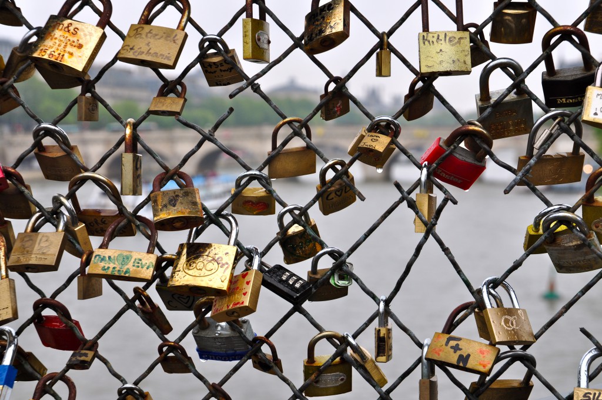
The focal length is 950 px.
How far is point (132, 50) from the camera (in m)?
0.644
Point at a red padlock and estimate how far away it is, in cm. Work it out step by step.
Location: (459, 157)
Endpoints: (435, 177), (487, 133)
Size in pixels = √((487 - 435)² + (177 - 133)²) = 68 px
Physical size ≈ 4.7 cm
Depth = focal length · physical size / size in pixels = 950 · 4.7 / 68 = 65.7 cm
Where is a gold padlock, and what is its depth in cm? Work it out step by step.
Location: (130, 163)
Endpoints: (129, 118), (131, 195)
Size in pixels = √((131 - 129)² + (195 - 118)²) = 77 px
Physical size ≈ 5.4 cm
Depth = focal length · physical size / size in pixels = 950 · 5.4 / 77 = 66.6 cm
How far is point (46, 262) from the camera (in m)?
0.655
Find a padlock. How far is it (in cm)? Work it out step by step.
Location: (205, 263)
Endpoints: (181, 293), (236, 222)
Size in pixels = √((236 - 181)² + (293 - 222)²) = 90 px
Physical size ≈ 6.0 cm
Depth = focal length · physical size / size in pixels = 950 · 6.0 / 90 = 63.3 cm
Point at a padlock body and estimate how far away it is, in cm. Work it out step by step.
Location: (152, 46)
Endpoints: (121, 47), (183, 45)
Size in pixels = √((183 - 121)² + (47 - 45)²) = 62 px
Physical size ≈ 4.3 cm
Depth = focal length · physical size / size in pixels = 950 · 4.3 / 62 = 65.9 cm
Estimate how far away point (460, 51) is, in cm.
62.7
